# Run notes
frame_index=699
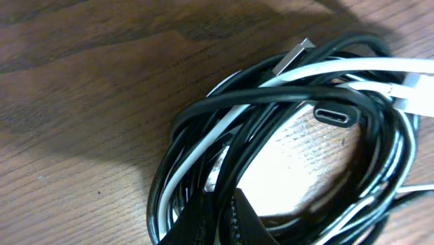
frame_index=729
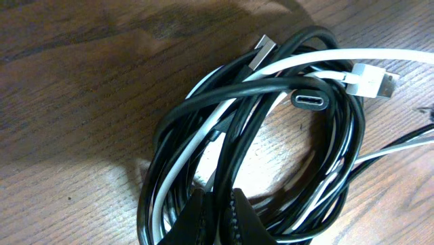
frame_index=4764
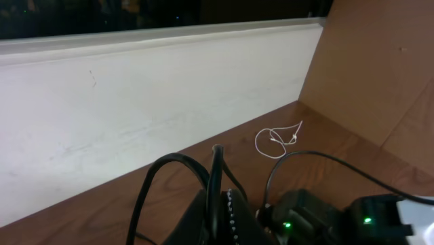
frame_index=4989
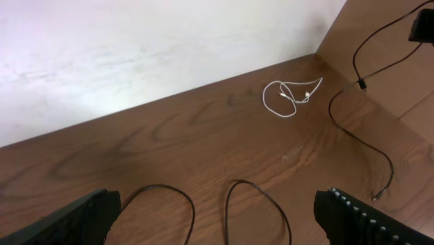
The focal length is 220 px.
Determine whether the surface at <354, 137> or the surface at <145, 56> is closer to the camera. surface at <145, 56>
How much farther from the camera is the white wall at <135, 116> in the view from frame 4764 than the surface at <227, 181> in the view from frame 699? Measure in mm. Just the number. 476
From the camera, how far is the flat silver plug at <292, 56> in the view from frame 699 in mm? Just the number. 81
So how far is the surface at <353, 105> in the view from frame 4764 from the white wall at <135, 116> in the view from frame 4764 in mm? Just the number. 861
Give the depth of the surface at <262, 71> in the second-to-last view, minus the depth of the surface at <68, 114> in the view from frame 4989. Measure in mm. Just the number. 341
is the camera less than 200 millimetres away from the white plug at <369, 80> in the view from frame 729 yes
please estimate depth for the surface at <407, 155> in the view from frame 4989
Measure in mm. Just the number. 680
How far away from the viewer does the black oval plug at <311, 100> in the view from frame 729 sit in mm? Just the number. 88
